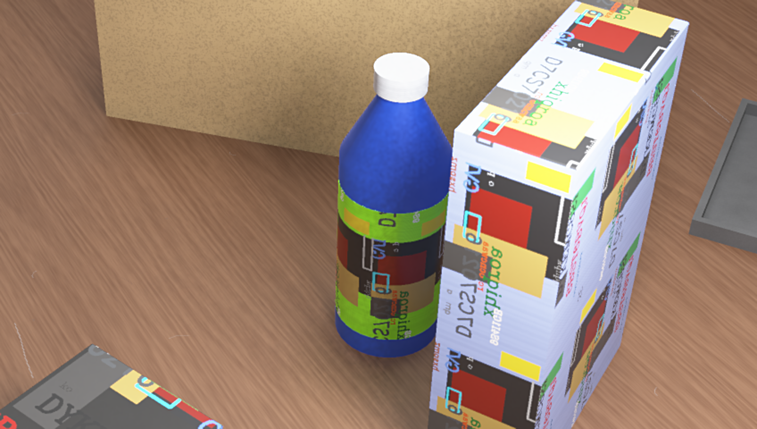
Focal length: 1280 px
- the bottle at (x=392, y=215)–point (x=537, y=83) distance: 145 mm
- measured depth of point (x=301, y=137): 949 mm
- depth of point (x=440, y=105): 903 mm
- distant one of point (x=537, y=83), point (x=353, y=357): Point (x=353, y=357)
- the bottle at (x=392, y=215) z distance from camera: 718 mm
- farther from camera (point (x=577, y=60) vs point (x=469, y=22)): Point (x=469, y=22)
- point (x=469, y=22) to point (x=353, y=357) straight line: 241 mm
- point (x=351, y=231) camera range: 739 mm
